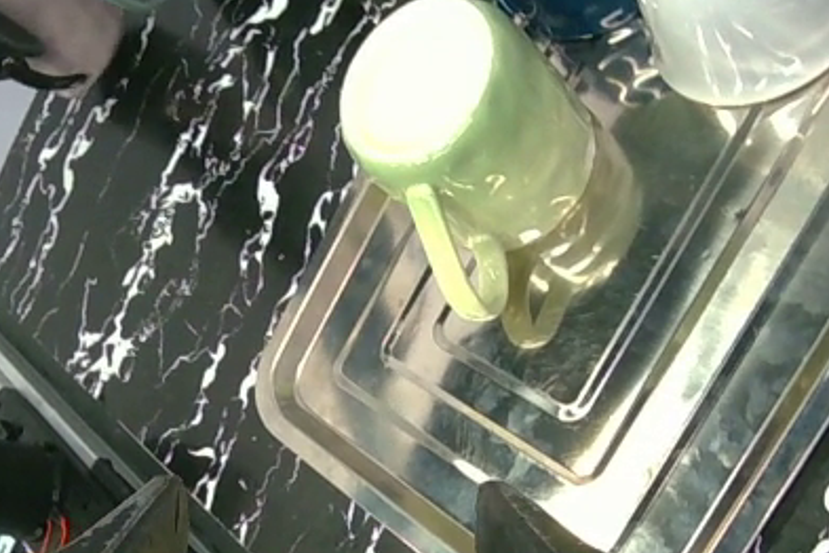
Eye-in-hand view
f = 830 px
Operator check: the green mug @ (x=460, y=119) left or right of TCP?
right
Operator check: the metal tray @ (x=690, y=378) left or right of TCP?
right
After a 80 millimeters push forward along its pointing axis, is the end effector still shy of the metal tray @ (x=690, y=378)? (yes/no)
yes
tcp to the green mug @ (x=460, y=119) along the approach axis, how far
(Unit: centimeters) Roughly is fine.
20
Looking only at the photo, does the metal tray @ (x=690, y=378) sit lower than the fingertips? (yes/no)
no
